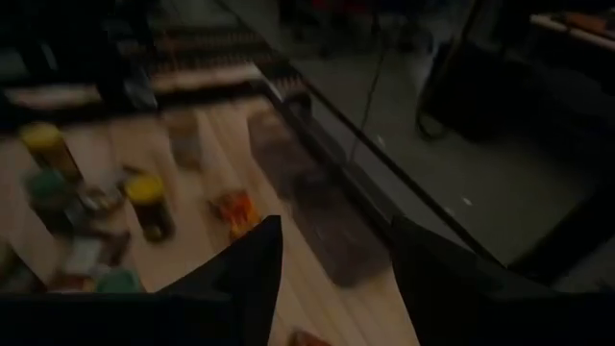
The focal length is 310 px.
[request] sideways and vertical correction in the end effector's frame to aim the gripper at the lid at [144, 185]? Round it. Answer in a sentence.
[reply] The sideways and vertical offset from the gripper's axis to the lid at [144, 185] is 24 centimetres to the left and 11 centimetres down.
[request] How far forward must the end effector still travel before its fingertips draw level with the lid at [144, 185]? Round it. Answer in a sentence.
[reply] In the gripper's forward direction, the gap from the tips to the lid at [144, 185] measures 31 centimetres.
